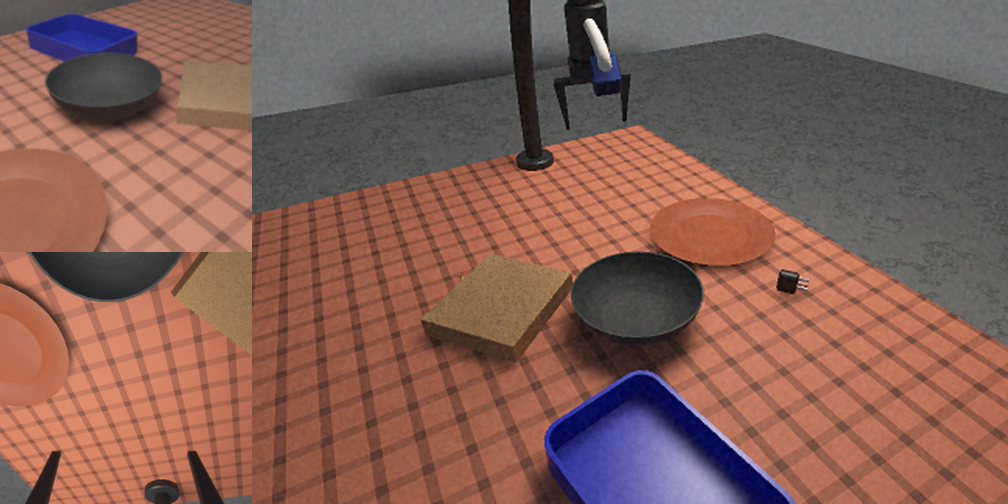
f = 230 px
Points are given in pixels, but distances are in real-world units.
The Euclidean distance from the spot at column 196, row 301 to the spot at column 169, row 408 measures 21.9 centimeters.
The estimated depth of the spot at column 85, row 503 from the camera is 67.2 centimeters.
Measured from the camera, the spot at column 4, row 265 is 32.1 centimeters away.
The real-world distance between the spot at column 23, row 300 and the spot at column 81, row 279 is approximately 9.9 centimeters.
